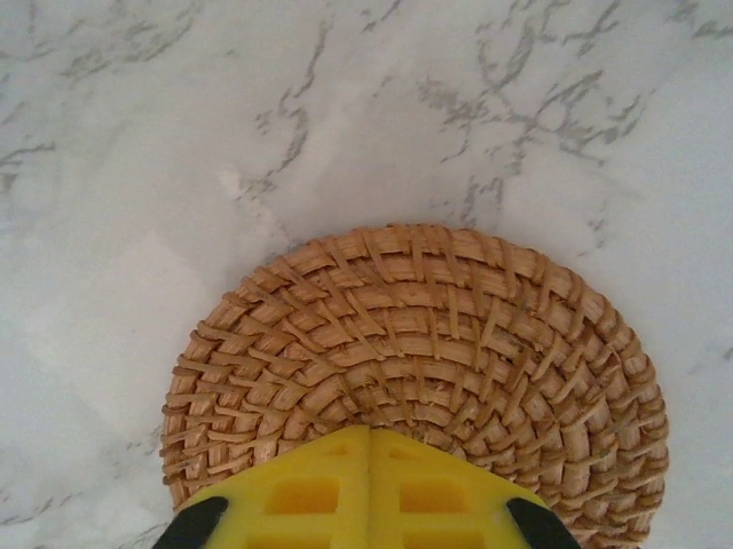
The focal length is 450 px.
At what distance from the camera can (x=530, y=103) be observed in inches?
3.11

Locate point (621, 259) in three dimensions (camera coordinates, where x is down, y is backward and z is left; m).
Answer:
(-0.004, -0.086, -0.049)

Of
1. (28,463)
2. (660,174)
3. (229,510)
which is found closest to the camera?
(229,510)

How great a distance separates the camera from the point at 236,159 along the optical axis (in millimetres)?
84

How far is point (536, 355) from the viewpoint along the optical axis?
8.3cm

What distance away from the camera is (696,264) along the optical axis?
8.5 centimetres

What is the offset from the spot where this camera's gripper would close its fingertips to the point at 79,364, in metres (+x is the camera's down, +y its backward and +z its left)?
(-0.017, -0.005, 0.064)

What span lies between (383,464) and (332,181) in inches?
2.01

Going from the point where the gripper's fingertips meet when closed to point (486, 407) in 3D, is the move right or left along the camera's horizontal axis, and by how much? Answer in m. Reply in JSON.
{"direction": "right", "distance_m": 0.022}

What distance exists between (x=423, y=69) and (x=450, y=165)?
0.017 m

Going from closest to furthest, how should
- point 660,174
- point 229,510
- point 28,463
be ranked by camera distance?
1. point 229,510
2. point 660,174
3. point 28,463

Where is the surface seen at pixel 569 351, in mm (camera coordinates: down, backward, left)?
(14, -83, -38)

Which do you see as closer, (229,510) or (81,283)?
(229,510)

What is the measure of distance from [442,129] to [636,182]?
37 mm

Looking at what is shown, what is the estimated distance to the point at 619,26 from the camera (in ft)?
0.246

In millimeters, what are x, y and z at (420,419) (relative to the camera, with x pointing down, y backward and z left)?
(28, -88, -11)

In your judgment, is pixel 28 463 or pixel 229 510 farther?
pixel 28 463

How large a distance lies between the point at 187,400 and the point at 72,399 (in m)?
0.029

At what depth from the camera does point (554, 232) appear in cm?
8.5

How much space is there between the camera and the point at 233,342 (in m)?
0.090

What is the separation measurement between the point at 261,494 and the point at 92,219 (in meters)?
0.063

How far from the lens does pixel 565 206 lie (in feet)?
0.274

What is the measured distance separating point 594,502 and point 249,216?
0.093m

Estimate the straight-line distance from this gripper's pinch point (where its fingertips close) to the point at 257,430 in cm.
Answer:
2.4

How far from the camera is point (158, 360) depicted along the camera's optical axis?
0.097 metres

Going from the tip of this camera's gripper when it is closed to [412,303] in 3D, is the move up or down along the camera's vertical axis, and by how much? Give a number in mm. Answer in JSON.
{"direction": "up", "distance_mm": 31}
